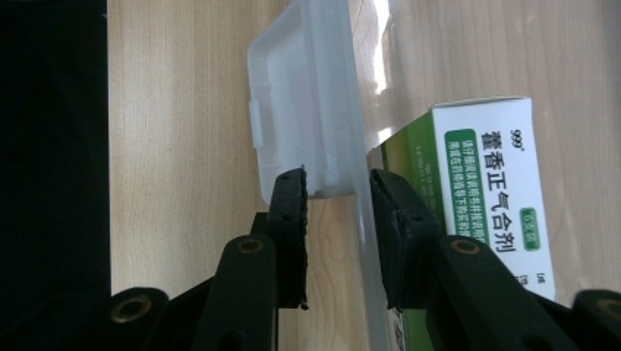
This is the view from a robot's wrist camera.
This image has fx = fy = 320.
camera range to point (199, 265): 183 millimeters
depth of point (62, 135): 239 millimeters
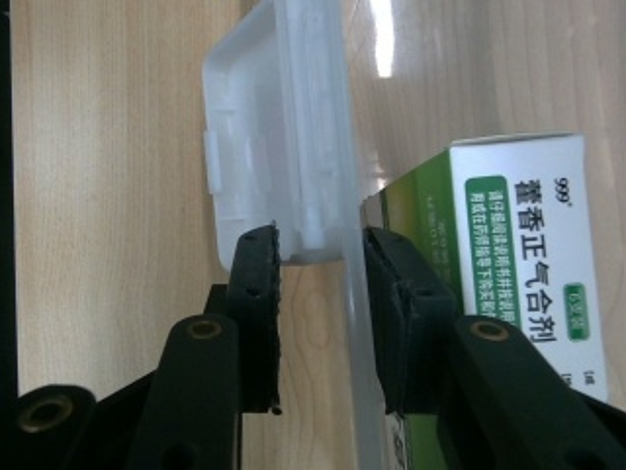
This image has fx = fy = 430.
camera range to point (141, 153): 182 millimeters
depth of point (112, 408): 61 millimeters
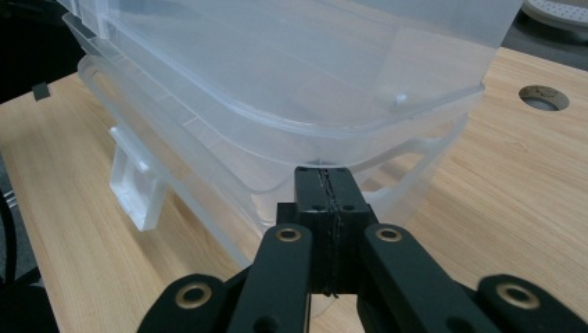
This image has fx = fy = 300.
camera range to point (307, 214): 80 millimeters
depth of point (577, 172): 281 millimeters
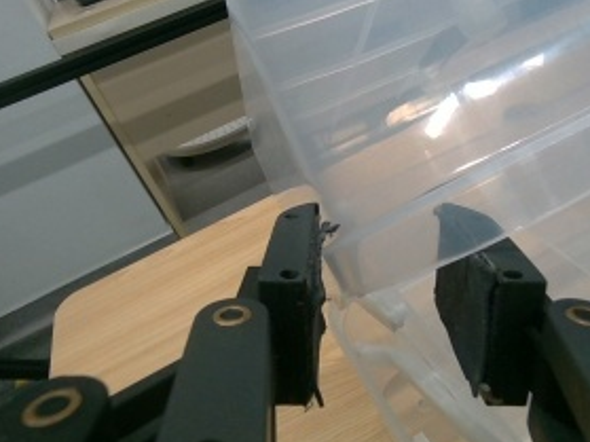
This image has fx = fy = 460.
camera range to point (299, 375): 82 millimeters
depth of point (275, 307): 79 millimeters
